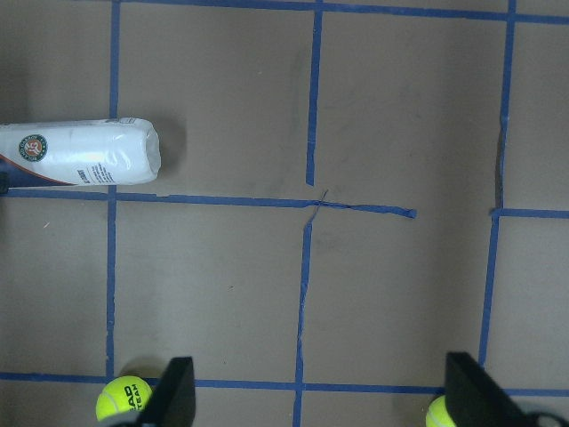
Input: What depth does the camera see the surface at (x=373, y=351) at?
Output: 52.7 cm
Input: Which of the surface at (x=352, y=38) and the surface at (x=154, y=407) is the camera farther from?
Output: the surface at (x=352, y=38)
Input: The surface at (x=205, y=94) and the surface at (x=530, y=388): distance?
Output: 55.8 cm
Input: What distance is the surface at (x=137, y=78) from the camera at?
Output: 49.9 cm
Input: I'd like to know the distance between the surface at (x=137, y=78) and the surface at (x=373, y=351).
Output: 44.8 cm
Input: How far off is the surface at (x=205, y=94) from whoever took this picture?
Output: 50.1 cm
Input: Depth estimate for the surface at (x=530, y=388), please.
Output: 53.4 cm
